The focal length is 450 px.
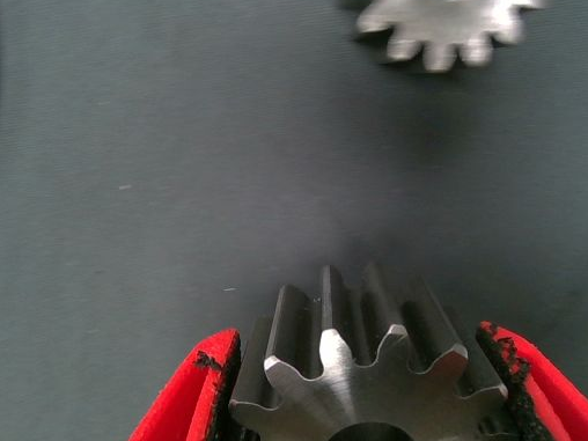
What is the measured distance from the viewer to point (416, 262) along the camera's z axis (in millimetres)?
124

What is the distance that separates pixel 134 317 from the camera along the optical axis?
0.130m

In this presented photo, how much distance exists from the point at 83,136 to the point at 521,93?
0.111 metres

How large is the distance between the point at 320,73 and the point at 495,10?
4.3 cm

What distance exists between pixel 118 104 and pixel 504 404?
10.5 cm

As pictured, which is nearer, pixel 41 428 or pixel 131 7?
pixel 131 7

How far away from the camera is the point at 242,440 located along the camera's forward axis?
0.075 metres

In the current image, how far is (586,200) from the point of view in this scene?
0.120m

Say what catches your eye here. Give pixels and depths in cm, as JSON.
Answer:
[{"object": "smaller gear", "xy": [372, 414], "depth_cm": 7.2}]

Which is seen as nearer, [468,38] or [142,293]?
[468,38]

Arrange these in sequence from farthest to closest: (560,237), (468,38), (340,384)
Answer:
(560,237) > (468,38) > (340,384)

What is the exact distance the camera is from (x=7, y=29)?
0.105 m

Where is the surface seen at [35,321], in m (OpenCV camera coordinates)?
(-0.073, 0.029, 0.130)

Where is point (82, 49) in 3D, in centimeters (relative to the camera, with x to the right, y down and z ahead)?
(-4.9, -4.0, 10.6)

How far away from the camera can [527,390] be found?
0.071 meters

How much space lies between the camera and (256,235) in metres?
0.122

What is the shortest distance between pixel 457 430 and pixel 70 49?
0.114 metres

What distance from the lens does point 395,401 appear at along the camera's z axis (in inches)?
2.79
